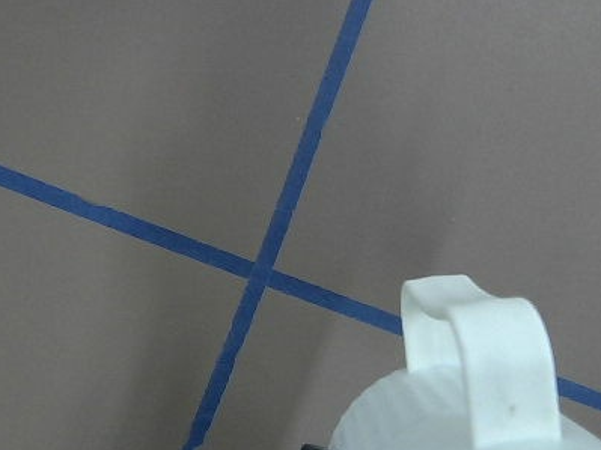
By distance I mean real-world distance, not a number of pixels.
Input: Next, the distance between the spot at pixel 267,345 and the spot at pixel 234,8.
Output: 174 mm.
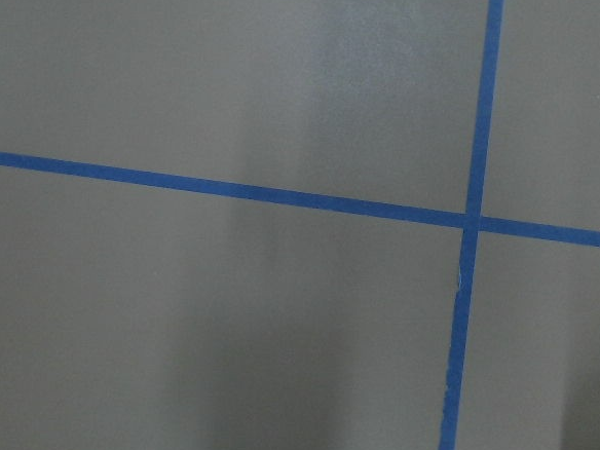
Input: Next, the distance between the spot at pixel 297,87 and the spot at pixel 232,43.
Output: 59 mm.
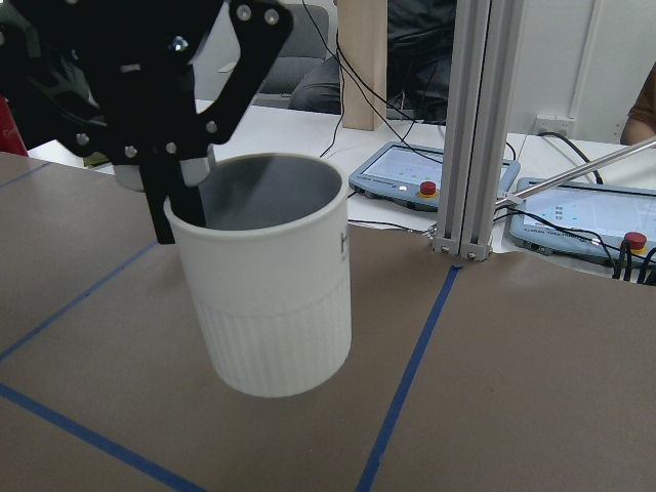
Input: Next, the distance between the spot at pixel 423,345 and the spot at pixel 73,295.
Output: 417 mm.
